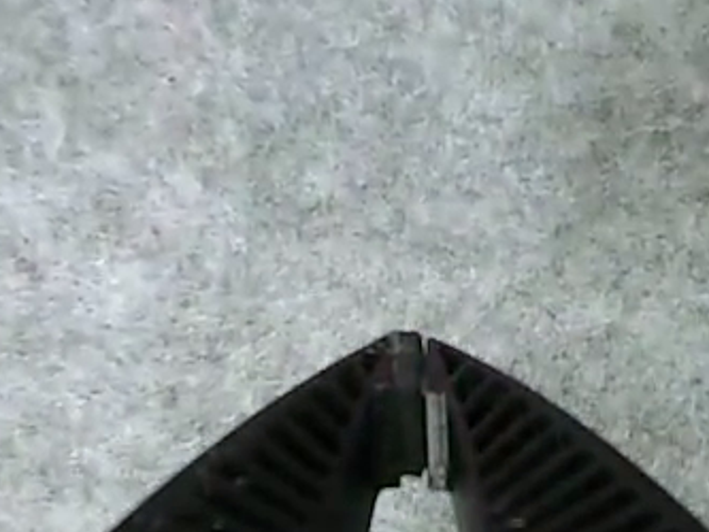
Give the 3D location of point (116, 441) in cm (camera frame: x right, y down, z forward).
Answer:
(-4.3, 3.2, 18.7)

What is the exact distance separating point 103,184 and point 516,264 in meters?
0.071

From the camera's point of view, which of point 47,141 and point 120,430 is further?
point 120,430

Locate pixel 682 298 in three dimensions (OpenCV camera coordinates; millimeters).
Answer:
(56, 6, 163)

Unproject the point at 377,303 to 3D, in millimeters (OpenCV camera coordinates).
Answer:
(4, 6, 170)

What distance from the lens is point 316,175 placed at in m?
0.161

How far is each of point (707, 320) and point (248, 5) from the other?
94 millimetres

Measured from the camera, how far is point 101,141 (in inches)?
6.43

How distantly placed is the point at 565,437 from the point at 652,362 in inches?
2.67

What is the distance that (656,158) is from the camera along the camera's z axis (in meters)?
0.153

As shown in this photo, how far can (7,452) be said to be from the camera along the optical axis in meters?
0.191

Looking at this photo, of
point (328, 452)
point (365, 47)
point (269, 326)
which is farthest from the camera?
point (269, 326)

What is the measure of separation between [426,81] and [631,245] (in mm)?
44

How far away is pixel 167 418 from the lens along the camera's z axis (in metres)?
0.184

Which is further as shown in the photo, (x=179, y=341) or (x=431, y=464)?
(x=179, y=341)

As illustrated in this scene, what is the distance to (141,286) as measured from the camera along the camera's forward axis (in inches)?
6.83

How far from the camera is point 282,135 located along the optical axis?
0.522 ft

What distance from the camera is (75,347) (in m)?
0.180

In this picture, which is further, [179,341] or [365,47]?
[179,341]

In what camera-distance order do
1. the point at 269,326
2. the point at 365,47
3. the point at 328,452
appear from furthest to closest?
the point at 269,326
the point at 365,47
the point at 328,452

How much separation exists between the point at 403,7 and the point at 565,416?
7.0 centimetres

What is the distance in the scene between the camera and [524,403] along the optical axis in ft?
0.375
